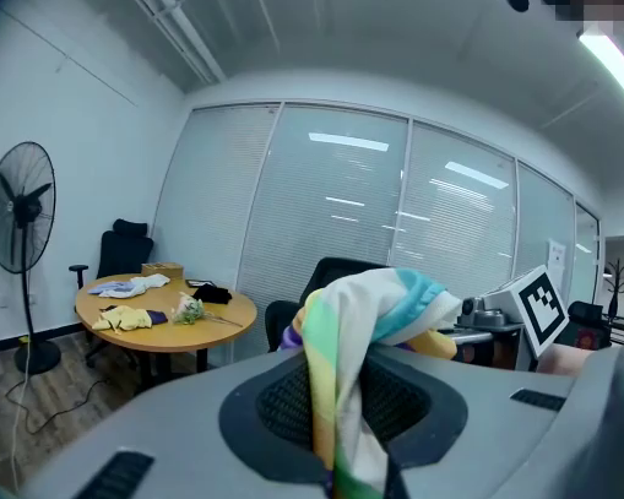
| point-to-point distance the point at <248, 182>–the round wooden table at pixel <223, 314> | 1003 mm |
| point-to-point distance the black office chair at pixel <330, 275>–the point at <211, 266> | 1276 mm |
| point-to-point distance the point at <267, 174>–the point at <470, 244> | 1637 mm |
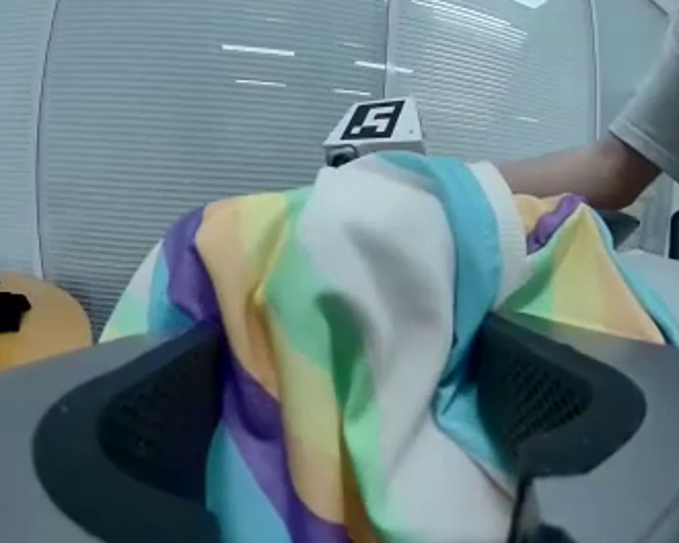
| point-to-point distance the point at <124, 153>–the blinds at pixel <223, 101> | 326 mm |
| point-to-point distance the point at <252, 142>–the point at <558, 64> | 1298 mm |
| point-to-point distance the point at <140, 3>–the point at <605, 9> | 2106 mm |
